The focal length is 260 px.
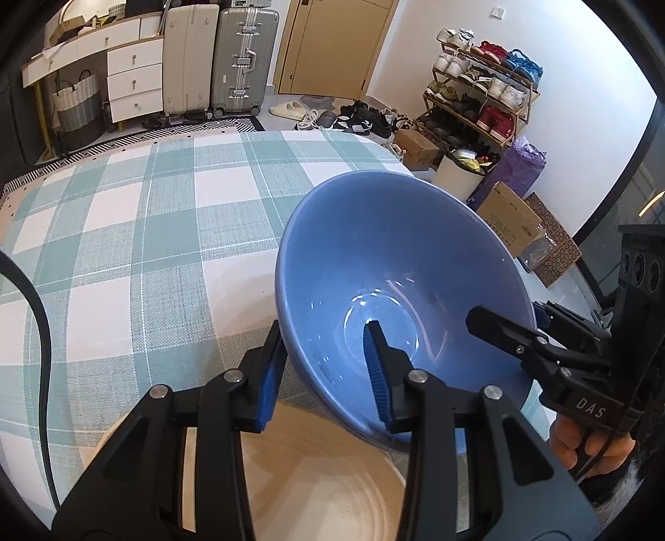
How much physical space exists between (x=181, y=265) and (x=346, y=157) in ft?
1.200

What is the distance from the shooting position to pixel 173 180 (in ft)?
1.063

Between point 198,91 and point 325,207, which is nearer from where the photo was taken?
point 325,207

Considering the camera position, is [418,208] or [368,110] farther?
[368,110]

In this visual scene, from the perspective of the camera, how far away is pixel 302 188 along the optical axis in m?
0.375

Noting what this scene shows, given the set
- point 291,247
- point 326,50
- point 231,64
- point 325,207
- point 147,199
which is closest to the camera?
point 291,247

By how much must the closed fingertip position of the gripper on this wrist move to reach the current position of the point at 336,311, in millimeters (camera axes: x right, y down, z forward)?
(8, 3, 56)

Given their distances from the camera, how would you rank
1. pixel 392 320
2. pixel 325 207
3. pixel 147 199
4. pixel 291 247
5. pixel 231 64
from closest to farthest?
pixel 291 247, pixel 325 207, pixel 392 320, pixel 147 199, pixel 231 64

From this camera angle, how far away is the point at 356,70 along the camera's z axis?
232.9 centimetres

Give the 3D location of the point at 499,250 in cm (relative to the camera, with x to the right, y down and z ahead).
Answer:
(15.6, -0.9, 19.0)

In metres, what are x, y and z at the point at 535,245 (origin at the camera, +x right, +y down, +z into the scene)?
(1.483, -0.107, 1.349)

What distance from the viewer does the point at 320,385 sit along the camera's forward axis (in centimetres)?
9.2

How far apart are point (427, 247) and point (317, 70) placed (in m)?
2.866

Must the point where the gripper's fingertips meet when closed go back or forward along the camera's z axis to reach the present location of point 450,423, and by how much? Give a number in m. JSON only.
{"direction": "back", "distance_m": 0.077}

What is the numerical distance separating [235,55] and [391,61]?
173.6 centimetres

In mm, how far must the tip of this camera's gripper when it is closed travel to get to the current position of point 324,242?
62

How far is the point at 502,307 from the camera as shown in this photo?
0.181 meters

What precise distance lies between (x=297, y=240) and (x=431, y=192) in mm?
136

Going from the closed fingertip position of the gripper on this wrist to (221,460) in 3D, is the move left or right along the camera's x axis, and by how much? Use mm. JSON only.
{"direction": "left", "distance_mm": 26}

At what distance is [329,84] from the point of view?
2.419 metres

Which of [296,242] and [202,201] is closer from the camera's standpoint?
[296,242]

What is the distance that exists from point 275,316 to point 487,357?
198 mm

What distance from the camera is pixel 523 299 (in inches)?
6.51

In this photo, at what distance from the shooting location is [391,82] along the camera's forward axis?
2.220 m

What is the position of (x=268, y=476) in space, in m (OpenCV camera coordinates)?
(-0.042, 0.158, 0.133)

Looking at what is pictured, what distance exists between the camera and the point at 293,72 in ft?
7.035

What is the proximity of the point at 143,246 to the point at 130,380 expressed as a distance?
0.513ft
